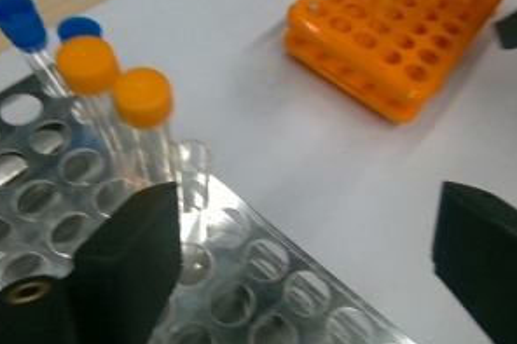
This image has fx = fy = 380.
- Edge to edge, how wide is the orange cap seen at 88,65? Roughly is fine.
- 2 cm or so.
- What distance separates the orange-capped tube seen at 142,88 from the orange cap seen at 88,65? Roughly is fine.
- Straight line: 2 cm.
- In this image, which is closer: the orange rack or the orange-capped tube seen at 142,88?
- The orange-capped tube is in front.
- distance from camera to the blue cap seen at 13,11? Roughly is fine.
- It's about 15 cm away.
